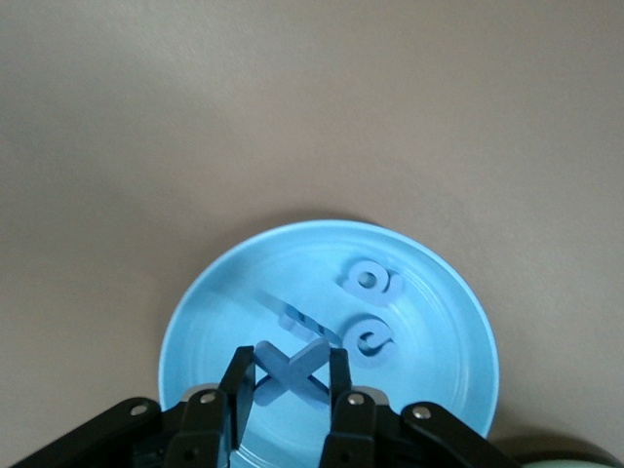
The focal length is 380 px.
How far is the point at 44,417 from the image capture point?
24.7 cm

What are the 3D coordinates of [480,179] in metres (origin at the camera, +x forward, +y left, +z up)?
(0.225, -0.099, 0.035)

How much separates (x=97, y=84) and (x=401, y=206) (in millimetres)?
190

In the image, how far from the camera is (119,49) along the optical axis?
0.213 metres

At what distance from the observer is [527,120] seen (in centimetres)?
22.0

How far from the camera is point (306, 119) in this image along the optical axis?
21.9cm

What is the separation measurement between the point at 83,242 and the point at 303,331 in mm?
145

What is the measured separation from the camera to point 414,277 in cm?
22.4

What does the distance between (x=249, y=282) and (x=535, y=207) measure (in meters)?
0.179

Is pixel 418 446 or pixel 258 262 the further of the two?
pixel 258 262

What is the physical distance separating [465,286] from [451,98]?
4.24 inches

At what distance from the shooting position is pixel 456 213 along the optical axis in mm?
228

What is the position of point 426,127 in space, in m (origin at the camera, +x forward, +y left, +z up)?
(0.220, -0.065, 0.065)

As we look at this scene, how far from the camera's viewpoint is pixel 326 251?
22.4cm

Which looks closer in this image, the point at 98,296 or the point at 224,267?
the point at 224,267

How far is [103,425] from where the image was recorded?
0.103m

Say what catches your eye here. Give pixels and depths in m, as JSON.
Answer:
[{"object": "blue plate", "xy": [215, 323], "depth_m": 0.229}]

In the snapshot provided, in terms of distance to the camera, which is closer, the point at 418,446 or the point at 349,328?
the point at 418,446
